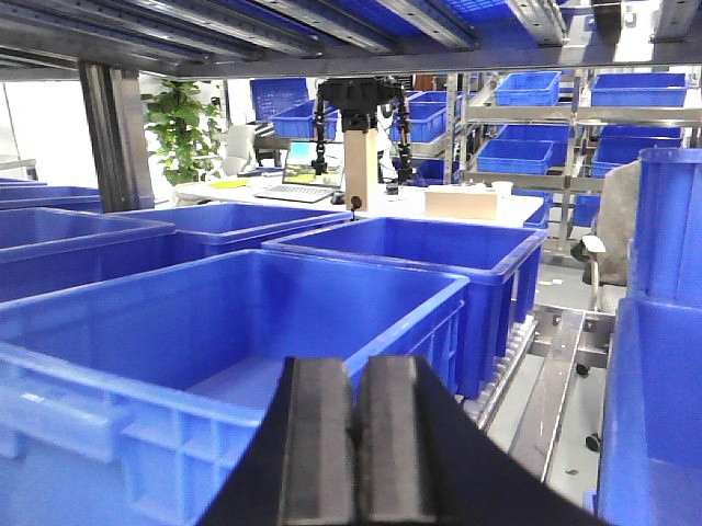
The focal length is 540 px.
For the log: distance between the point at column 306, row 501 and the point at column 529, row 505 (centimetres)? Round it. 3
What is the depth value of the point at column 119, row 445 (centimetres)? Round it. 29
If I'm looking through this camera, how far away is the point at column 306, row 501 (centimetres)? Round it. 8
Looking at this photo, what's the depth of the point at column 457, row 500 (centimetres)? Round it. 7
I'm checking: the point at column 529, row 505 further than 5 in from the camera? No.
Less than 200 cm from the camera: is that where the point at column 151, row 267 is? Yes.
